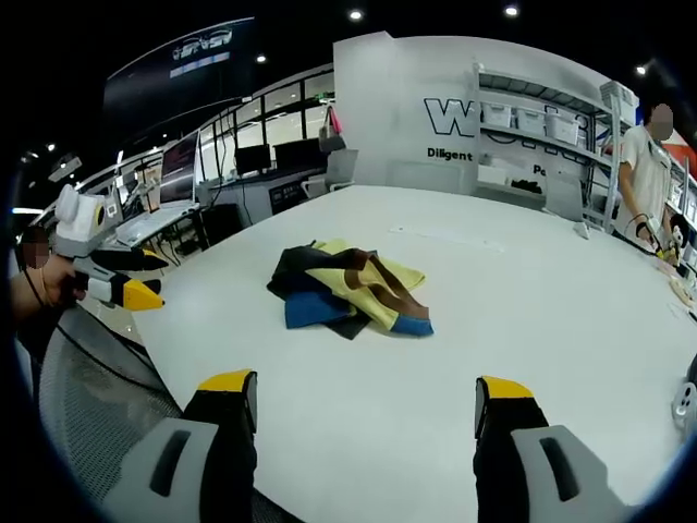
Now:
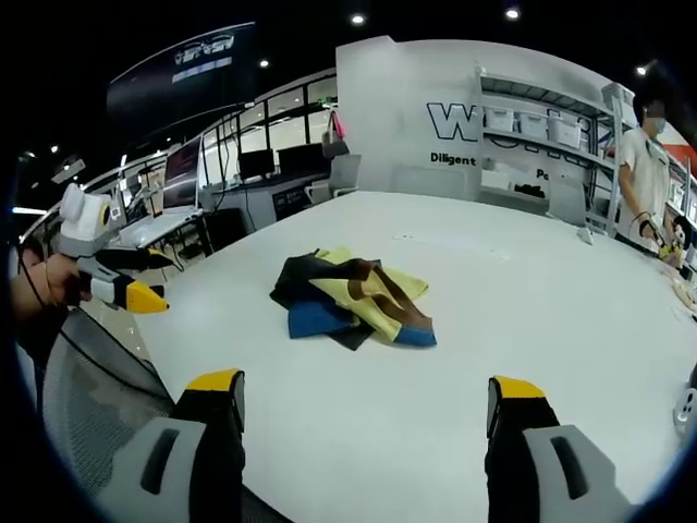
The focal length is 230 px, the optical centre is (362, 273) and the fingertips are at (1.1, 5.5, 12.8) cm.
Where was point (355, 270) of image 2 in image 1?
[352, 260]
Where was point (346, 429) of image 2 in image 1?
[343, 419]
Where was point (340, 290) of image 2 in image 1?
[336, 280]
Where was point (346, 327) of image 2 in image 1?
[343, 316]
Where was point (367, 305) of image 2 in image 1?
[364, 295]
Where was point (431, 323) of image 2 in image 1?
[427, 312]
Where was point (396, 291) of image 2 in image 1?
[393, 281]
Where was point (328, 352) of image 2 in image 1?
[325, 342]
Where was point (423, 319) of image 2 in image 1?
[419, 309]
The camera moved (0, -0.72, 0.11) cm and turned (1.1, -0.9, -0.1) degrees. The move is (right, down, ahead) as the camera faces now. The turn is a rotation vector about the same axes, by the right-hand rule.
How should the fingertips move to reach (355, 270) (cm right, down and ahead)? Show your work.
In image 1: (352, 260)
Lens distortion: small
Without the rotation = (352, 260) rotated by (-1.1, 0.9, 0.1) degrees = (356, 264)
Shift in y = 264 - 270 = -6 px, too small to triangulate
Estimated depth: about 30.5 cm
Right of the camera = (x - centre x) * depth / focal length = (355 - 362) * 30.5 / 230 = -0.9 cm
Down from the camera = (y - centre y) * depth / focal length = (270 - 273) * 30.5 / 230 = -0.4 cm
Offset = (right, down, depth) - fingertips = (-0.9, -0.4, 30.5) - (1.1, 5.5, 12.8) = (-2.0, -5.9, 17.7) cm
Between the fingers? no
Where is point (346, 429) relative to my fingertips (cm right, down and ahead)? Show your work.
In image 1: (343, 419)
Lens distortion: too large to triangulate
Estimated depth: about 18.2 cm
Right of the camera: about -1.5 cm
Down from the camera: about 14.9 cm
Offset = (right, down, depth) - fingertips = (-1.5, 14.9, 18.2) - (1.1, 5.5, 12.8) = (-2.6, 9.4, 5.4) cm
Between the fingers? no
